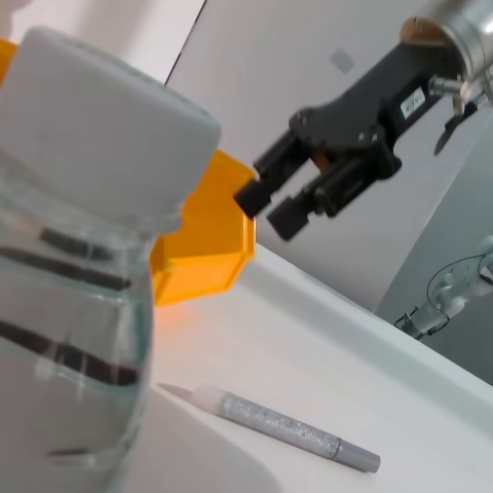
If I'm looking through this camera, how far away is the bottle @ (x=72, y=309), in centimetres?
9.6 centimetres
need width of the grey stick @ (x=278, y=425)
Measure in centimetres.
1.7 centimetres
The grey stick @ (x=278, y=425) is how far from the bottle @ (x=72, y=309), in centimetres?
31.5 centimetres
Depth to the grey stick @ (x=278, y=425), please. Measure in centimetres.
39.3 centimetres
